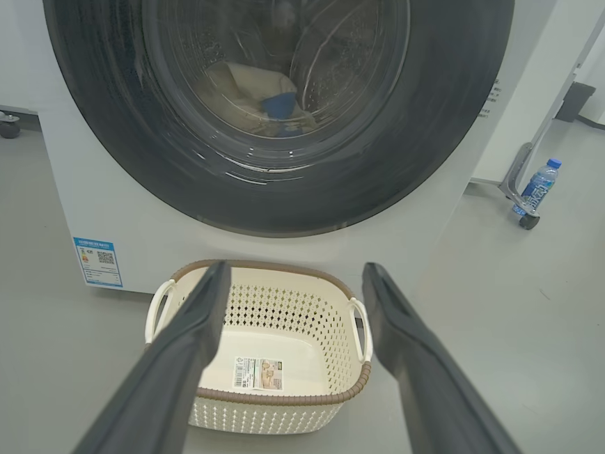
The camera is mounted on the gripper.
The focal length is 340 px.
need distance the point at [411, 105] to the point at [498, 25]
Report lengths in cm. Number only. 10.9
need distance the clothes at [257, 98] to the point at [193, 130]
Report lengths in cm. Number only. 14.5
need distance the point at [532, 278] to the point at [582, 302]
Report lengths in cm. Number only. 12.3
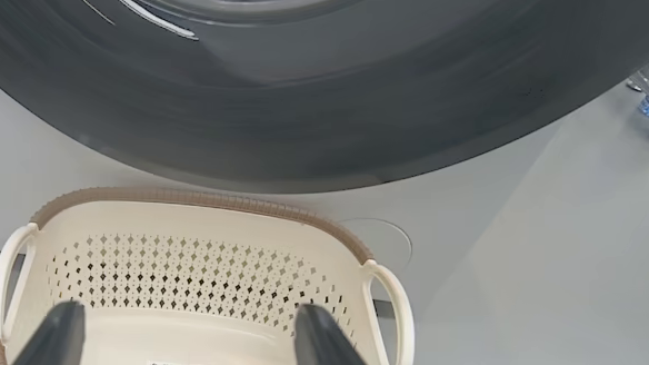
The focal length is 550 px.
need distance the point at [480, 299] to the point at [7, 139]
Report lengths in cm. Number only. 54.9
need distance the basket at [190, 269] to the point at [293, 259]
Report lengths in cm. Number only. 10.0
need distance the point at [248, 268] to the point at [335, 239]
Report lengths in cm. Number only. 9.2
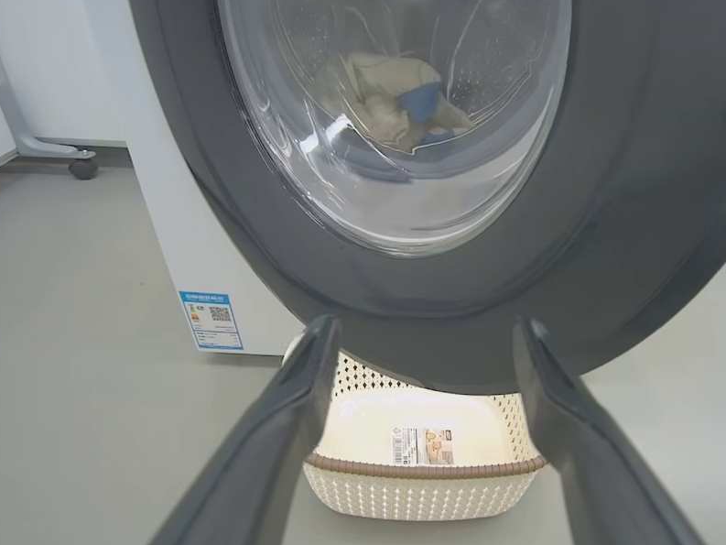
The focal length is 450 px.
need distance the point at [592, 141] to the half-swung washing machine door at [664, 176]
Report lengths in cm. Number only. 3.7
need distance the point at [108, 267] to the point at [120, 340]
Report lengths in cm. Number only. 22.8
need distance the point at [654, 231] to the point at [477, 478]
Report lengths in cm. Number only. 29.5
